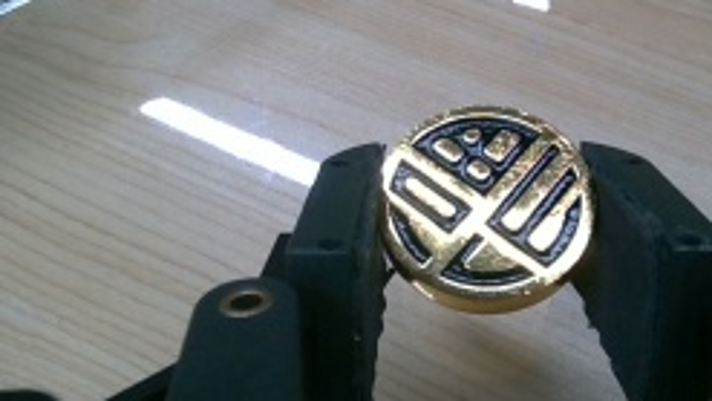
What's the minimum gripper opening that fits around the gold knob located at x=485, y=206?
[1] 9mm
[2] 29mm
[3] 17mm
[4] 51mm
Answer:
[2]
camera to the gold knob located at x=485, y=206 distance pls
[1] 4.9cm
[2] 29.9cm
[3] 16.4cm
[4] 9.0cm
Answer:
[4]
